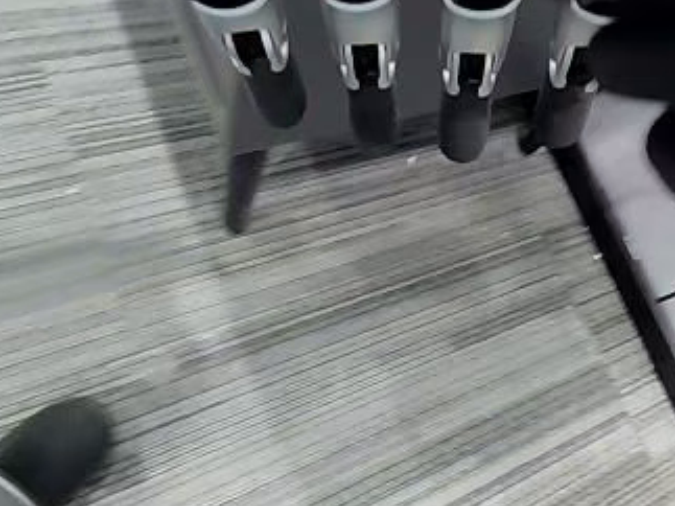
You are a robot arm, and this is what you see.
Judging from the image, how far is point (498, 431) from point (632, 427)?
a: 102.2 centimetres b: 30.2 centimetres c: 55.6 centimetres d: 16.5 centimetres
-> d
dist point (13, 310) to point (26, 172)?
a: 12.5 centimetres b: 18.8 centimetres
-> a
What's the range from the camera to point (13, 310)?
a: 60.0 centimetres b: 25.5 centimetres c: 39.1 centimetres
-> a
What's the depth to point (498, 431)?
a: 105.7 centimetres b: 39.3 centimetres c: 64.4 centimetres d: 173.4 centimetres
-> c
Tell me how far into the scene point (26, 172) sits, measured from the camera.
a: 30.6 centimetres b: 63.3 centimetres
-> b
